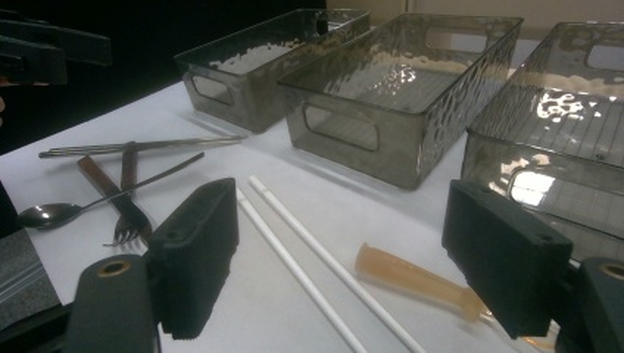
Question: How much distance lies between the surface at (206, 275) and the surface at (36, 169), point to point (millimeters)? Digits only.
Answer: 449

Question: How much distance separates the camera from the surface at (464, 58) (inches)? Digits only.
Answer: 17.0

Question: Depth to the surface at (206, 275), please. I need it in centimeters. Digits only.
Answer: 7.6

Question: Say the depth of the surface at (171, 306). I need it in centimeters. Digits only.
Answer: 6.9

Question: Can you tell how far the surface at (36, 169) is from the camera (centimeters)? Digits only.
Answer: 39.3

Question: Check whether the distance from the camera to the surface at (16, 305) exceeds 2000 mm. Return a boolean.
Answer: False

